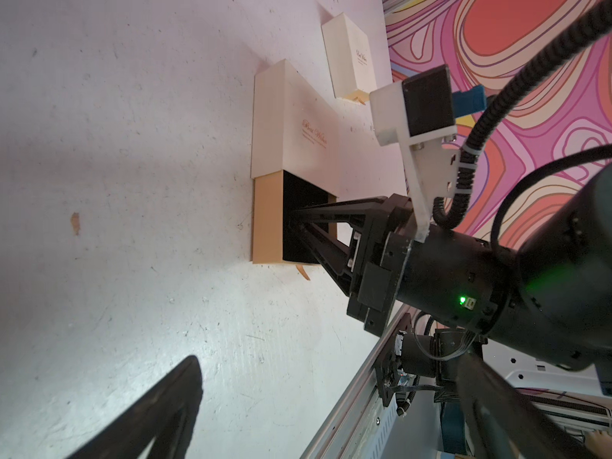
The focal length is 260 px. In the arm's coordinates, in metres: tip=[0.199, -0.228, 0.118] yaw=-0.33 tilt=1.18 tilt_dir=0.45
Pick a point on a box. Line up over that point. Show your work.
Box: pixel (346, 40)
Where the gripper would land: (166, 343)
Error right in the picture ≈ 0.166 m
Error up in the picture ≈ 0.332 m
Picture right, in the arm's axes = (cos(yaw), sin(yaw)) = (cos(-0.33), sin(-0.33)) = (0.946, -0.324)
Picture up, in the arm's axes = (-sin(yaw), cos(yaw)) = (0.324, 0.946)
Move = error right × picture right + error up × picture up = 0.166 × (0.946, -0.324) + 0.332 × (0.324, 0.946) = (0.265, 0.260) m
Goal = tip + move = (0.199, -0.228) + (0.265, 0.260) = (0.464, 0.032) m
Length of the move = √(0.265² + 0.260²) = 0.371 m
Lined up already (within 0.02 m)? 0.371 ≥ 0.02, so no
